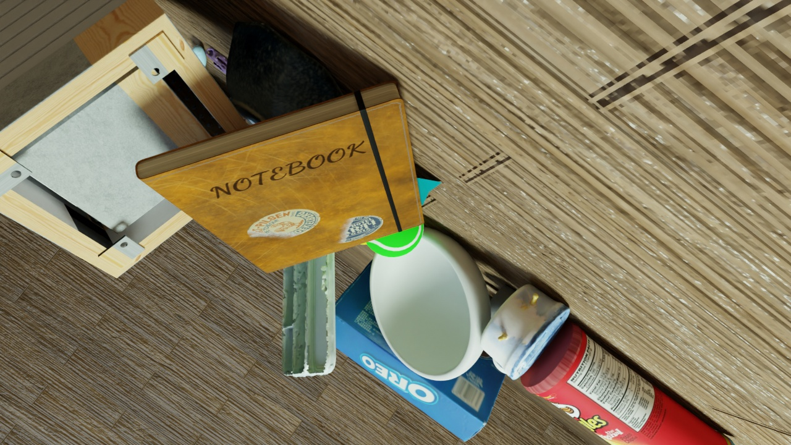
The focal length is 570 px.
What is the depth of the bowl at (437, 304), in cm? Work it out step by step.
Edges: (429, 227), (430, 379)
True size ≈ 17.6 cm
Size in pixels = √((430 − 429)² + (379 − 227)²) = 152 px
Depth = focal length × true size ÷ size in pixels = 570 × 17.6 ÷ 152 = 66.0 cm
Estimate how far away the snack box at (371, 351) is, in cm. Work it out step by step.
Edges: (340, 296), (490, 414)
True size ≈ 26.1 cm
Size in pixels = √((490 − 340)² + (414 − 296)²) = 191 px
Depth = focal length × true size ÷ size in pixels = 570 × 26.1 ÷ 191 = 77.9 cm
